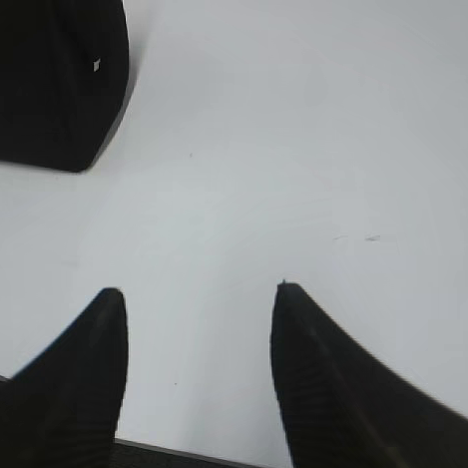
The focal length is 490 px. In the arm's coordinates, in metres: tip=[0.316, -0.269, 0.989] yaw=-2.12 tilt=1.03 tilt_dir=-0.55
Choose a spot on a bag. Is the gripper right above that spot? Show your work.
Bag: pixel (35, 79)
Going straight down, the gripper lands at: (192, 465)
Error right in the image ≈ -0.115 m
Error up in the image ≈ 0.241 m
Image right, in the arm's axes = (cos(yaw), sin(yaw)) = (cos(-2.12), sin(-2.12)) = (-0.522, -0.853)
Image up, in the arm's axes = (-sin(yaw), cos(yaw)) = (0.853, -0.522)
Move = error right × image right + error up × image up = -0.115 × (-0.522, -0.853) + 0.241 × (0.853, -0.522) = (0.266, -0.028) m
New position = tip + move = (0.316, -0.269) + (0.266, -0.028) = (0.582, -0.297) m
Distance to move = √(0.266² + (-0.028)²) = 0.267 m
Lined up (within 0.02 m)? 0.267 ≥ 0.02, so no
